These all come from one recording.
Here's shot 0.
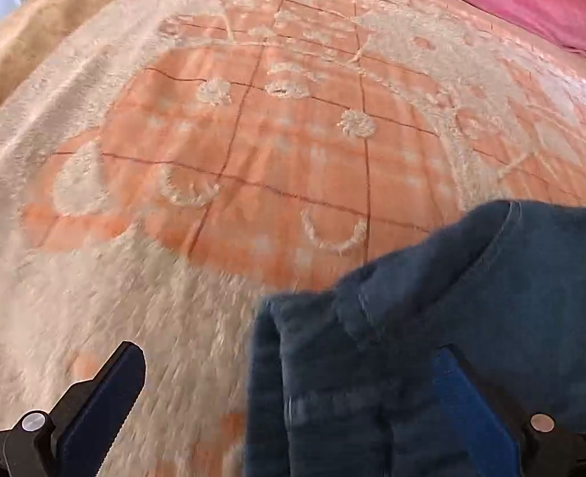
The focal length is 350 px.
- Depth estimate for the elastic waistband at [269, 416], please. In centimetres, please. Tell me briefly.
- Looks like 11.5 centimetres.
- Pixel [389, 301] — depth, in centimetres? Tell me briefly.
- Somewhere near 12.1 centimetres.
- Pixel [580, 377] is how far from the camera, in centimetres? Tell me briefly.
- Somewhere near 11.7 centimetres.
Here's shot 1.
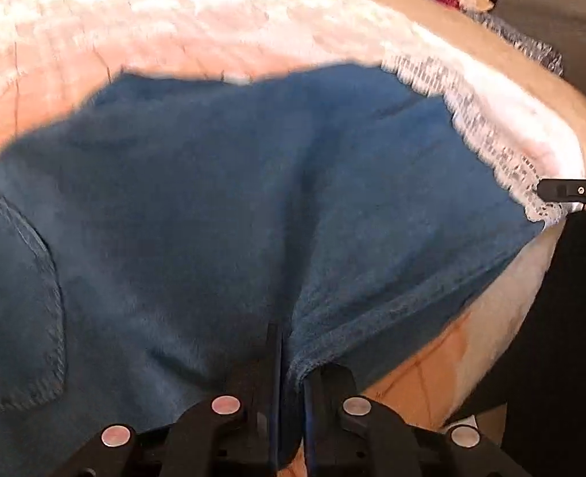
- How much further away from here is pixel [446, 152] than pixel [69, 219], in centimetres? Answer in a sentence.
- I'd say 10.4 centimetres.
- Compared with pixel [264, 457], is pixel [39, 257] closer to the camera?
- no
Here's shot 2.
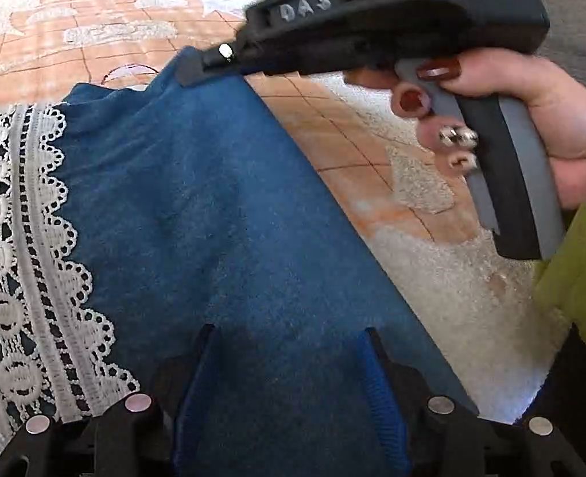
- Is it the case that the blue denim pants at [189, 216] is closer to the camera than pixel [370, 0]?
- no
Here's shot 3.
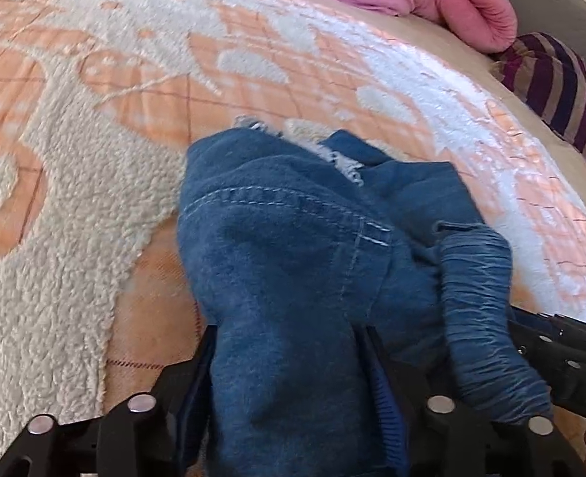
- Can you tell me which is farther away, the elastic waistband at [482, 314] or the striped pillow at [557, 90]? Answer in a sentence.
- The striped pillow is the more distant one.
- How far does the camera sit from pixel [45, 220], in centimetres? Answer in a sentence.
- It's 11.9 centimetres away.
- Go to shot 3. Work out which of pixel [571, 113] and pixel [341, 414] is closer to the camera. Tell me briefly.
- Closer: pixel [341, 414]
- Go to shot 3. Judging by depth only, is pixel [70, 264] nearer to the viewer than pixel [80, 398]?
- no
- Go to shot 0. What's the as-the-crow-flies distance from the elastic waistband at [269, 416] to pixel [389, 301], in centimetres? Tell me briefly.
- About 6.0 centimetres.
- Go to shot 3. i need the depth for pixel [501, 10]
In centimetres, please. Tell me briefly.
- 84.9 centimetres from the camera.
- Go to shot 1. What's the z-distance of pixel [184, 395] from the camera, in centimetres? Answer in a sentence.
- The depth is 10.5 centimetres.
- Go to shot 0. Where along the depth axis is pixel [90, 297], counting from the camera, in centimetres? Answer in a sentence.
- It's about 12.8 centimetres away.
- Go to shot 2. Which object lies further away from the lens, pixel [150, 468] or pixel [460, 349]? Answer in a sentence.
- Pixel [460, 349] is more distant.
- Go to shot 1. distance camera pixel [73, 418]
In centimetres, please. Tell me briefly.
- Roughly 9.2 centimetres.
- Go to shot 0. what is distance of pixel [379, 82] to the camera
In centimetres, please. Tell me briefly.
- 23.7 centimetres or so.
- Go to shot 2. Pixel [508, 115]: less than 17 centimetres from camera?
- yes
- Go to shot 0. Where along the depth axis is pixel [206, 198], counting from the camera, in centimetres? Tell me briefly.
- 16.1 centimetres, roughly.
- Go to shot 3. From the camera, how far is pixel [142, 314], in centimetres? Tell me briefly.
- 11.8 centimetres, roughly.
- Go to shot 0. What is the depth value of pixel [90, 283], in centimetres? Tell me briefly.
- About 13.1 centimetres from the camera.
